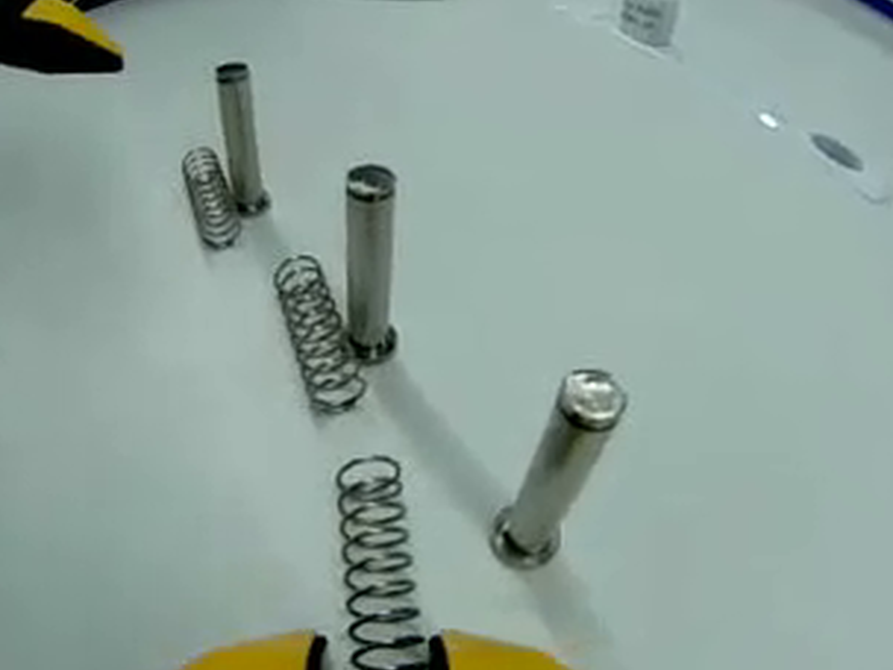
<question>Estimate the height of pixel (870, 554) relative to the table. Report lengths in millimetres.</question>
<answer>0 mm</answer>
